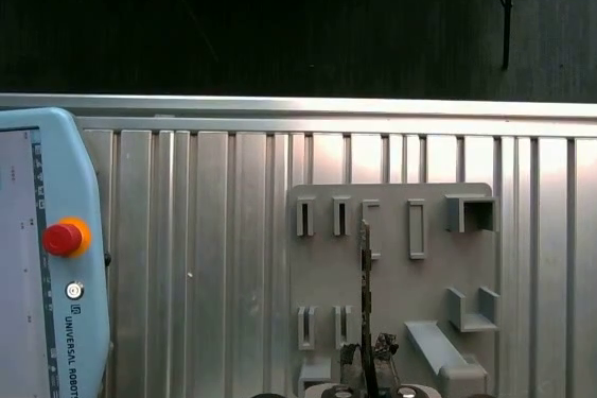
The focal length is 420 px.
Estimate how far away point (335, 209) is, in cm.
41.1
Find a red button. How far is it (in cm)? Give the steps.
Pixel: (62, 239)
Edge pixels: (62, 224), (62, 255)
Span in the image = 255 - 224 = 31 px
Real span ~ 2.7 cm
Distance = focal length * real span / span in the image = 420 * 2.7 / 31 = 36.6 cm
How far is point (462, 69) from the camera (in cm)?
127.1
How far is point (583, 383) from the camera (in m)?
0.44
